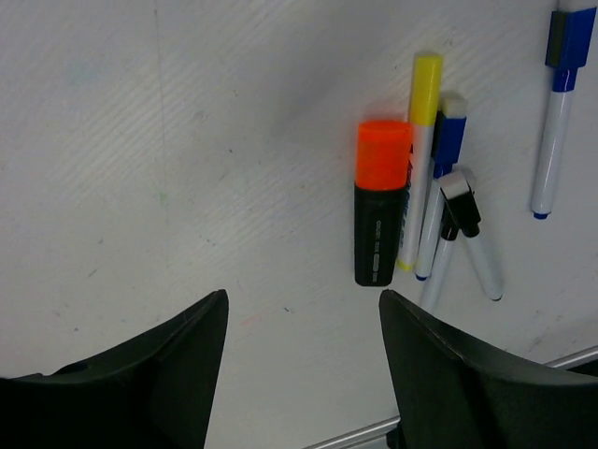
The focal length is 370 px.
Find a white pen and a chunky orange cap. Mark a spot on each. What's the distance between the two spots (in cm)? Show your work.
White pen: at (451, 119), depth ≈ 17.6 cm
Chunky orange cap: at (385, 140), depth ≈ 18.0 cm
Gap across the image ≈ 3.3 cm
Depth gap = 18.0 − 17.6 = 0.4 cm
Total distance = √(gap across the image² + depth gap²) = √(3.3² + 0.4²) = 3.3 cm
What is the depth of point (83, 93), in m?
0.194
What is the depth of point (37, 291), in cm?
27.5
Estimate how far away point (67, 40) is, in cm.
18.1
